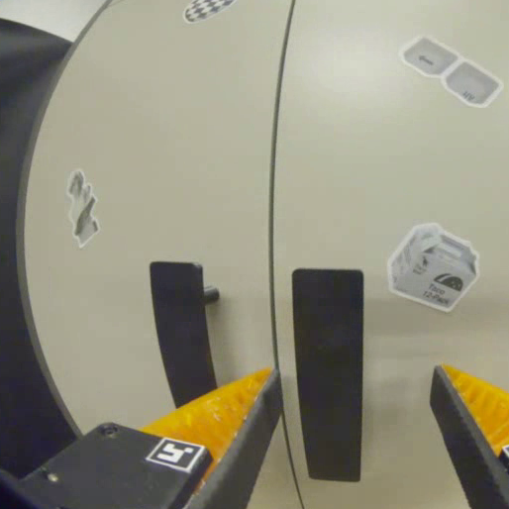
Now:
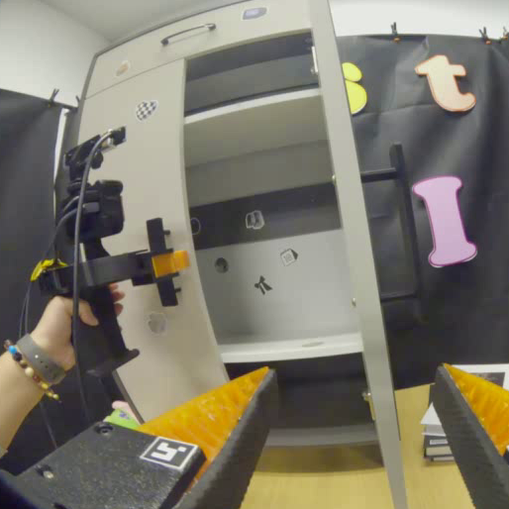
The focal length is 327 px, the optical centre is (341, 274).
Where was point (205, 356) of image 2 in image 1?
hidden
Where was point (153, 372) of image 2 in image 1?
hidden
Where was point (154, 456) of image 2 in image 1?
on the gripper
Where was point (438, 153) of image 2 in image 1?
out of view
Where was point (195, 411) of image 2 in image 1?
on the gripper
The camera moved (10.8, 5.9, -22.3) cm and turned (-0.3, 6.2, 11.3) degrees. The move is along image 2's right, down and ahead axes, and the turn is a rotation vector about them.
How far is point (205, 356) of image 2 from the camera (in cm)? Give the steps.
In image 1: hidden, so can't triangulate
Depth ≈ 44.3 cm
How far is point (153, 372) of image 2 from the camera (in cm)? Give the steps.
In image 1: hidden, so can't triangulate
Depth ≈ 44.5 cm
